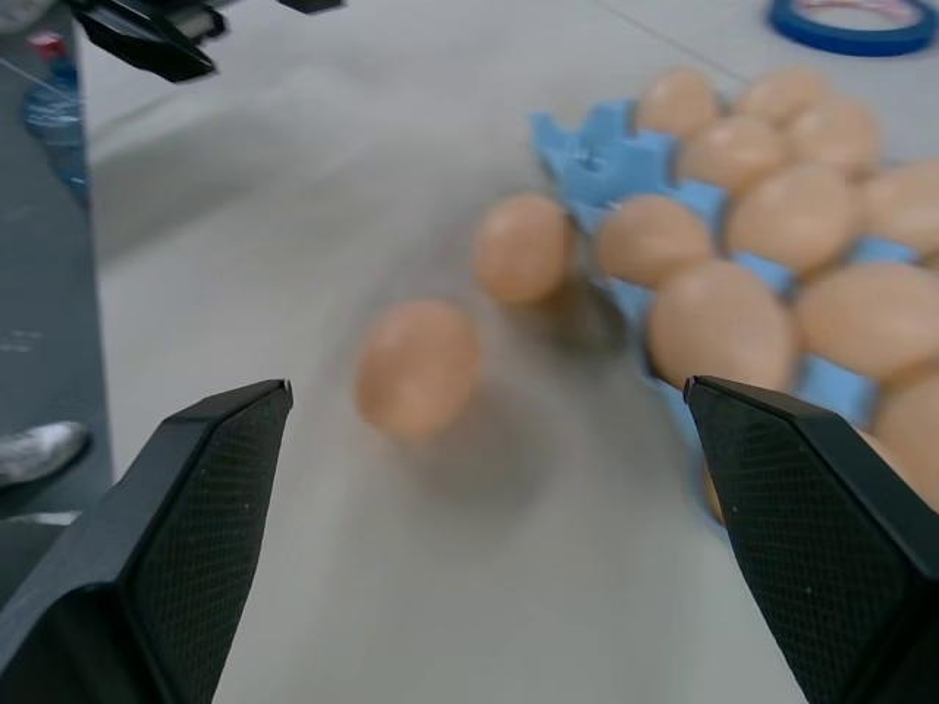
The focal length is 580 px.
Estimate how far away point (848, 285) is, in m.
0.19
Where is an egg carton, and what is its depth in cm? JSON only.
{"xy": [602, 165], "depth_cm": 28.3}
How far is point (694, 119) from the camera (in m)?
0.27
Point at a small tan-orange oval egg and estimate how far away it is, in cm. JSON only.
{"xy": [421, 351], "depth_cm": 18.4}
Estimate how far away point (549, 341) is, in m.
0.23
